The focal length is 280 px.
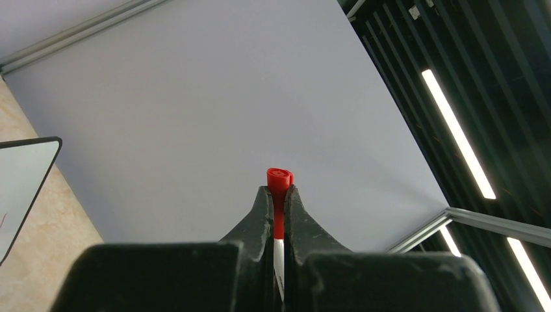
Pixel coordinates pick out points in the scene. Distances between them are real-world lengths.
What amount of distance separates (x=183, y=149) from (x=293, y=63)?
422mm

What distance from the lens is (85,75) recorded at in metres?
0.776

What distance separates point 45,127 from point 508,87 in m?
2.473

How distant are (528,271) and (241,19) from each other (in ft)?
9.933

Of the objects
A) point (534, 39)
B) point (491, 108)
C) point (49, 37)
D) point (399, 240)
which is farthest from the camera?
point (491, 108)

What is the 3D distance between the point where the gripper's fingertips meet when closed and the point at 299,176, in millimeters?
720

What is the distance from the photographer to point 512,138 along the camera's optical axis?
201.2 cm

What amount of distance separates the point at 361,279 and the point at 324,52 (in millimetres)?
926

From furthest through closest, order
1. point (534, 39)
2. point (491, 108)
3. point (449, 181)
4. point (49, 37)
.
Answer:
point (449, 181) > point (491, 108) > point (534, 39) > point (49, 37)

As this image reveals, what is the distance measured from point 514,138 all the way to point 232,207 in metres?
2.210

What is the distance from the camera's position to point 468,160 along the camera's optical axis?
2430 millimetres

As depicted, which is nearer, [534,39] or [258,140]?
[258,140]

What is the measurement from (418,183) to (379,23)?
216.3cm

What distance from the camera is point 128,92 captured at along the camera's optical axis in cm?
79.3

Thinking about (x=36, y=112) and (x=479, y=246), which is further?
(x=479, y=246)

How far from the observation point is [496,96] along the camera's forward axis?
200.0 cm

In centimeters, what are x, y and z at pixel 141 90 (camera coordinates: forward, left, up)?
(79.9, 39.8, 18.9)

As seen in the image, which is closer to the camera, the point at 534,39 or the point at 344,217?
the point at 344,217

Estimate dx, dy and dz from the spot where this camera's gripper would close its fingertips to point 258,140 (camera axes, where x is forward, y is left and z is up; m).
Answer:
(0.698, 0.064, 0.067)

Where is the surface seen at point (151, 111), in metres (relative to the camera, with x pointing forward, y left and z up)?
(0.802, 0.370, 0.127)

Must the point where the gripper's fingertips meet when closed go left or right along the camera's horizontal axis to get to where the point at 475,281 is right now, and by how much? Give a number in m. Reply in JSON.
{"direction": "right", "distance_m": 0.023}

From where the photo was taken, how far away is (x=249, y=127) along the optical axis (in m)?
0.844

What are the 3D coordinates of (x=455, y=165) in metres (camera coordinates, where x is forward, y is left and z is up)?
(2.698, -1.701, -0.092)

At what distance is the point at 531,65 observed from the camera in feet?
5.639

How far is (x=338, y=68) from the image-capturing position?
2.922 feet

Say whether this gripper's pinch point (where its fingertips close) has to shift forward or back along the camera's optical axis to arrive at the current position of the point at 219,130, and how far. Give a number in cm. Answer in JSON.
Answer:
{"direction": "forward", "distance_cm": 68.1}

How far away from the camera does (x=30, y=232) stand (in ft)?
1.699
